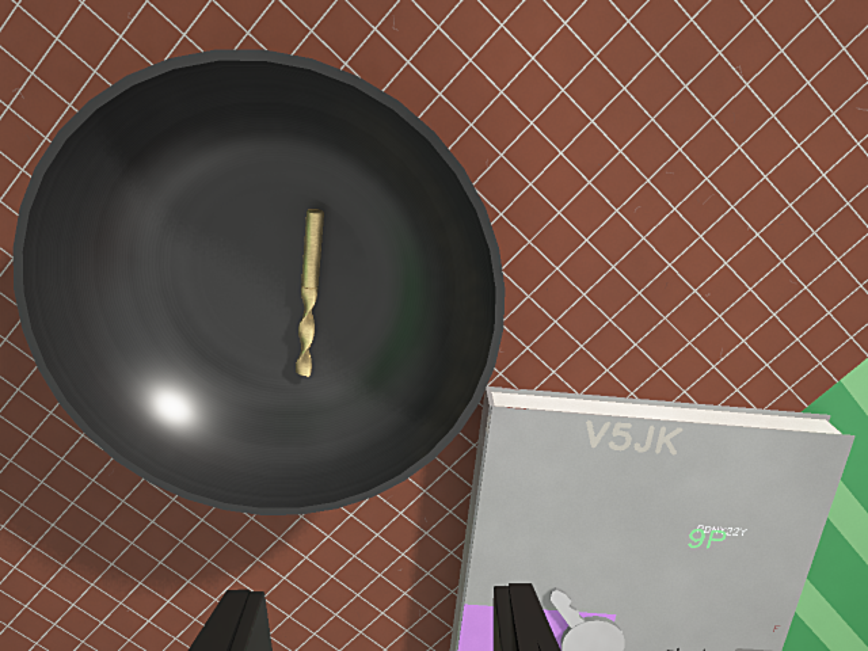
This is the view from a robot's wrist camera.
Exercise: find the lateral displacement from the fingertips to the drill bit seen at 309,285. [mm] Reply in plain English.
The TCP must translate sideways to align with the drill bit seen at 309,285, by 37 millimeters left.
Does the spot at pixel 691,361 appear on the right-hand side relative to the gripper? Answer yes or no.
Yes
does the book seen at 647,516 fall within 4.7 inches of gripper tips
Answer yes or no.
No
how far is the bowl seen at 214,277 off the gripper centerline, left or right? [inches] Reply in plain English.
Measured sideways from the fingers, the position of the bowl seen at 214,277 is 2.9 inches left.
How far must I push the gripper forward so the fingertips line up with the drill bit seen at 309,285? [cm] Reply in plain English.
The approach depth from the fingertips to the drill bit seen at 309,285 is about 16.0 centimeters.
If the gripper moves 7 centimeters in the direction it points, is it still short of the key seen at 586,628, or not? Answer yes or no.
Yes
